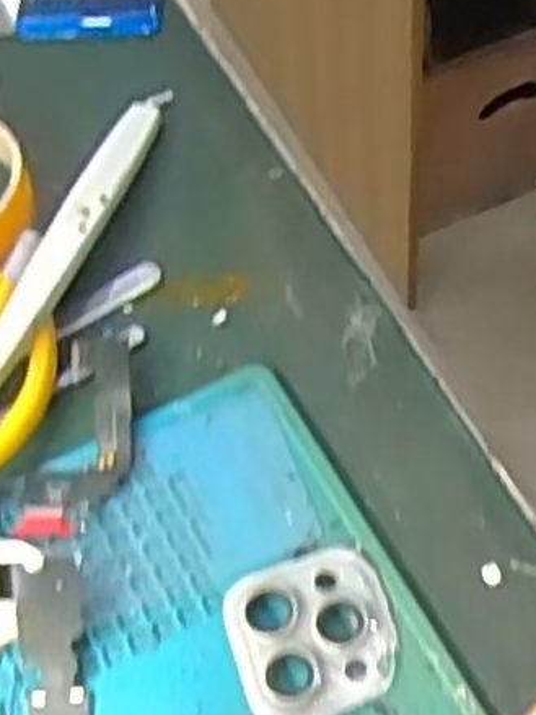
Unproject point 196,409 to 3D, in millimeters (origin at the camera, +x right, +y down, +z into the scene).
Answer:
(-22, 17, 334)

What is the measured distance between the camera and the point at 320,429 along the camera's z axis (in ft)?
1.08

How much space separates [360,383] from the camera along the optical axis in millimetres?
334

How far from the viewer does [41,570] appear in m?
0.29

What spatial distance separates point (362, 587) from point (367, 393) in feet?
0.22

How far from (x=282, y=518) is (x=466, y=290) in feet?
3.26

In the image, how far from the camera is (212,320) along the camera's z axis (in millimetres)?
356

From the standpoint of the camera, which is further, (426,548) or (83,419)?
(83,419)

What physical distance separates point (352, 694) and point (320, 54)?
3.022 ft

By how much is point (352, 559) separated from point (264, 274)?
11.2 centimetres

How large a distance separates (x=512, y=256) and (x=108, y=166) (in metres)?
0.97

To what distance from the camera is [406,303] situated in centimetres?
126.0

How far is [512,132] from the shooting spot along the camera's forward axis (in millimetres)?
1265

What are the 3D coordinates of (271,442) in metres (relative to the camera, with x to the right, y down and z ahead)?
(0.001, 0.027, 0.326)

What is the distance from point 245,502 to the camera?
0.32 metres

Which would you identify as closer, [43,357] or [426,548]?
[426,548]

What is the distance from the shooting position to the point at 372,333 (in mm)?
343

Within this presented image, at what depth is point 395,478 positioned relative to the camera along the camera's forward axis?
318mm

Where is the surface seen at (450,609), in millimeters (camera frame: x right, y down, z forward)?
(53, 74, 292)
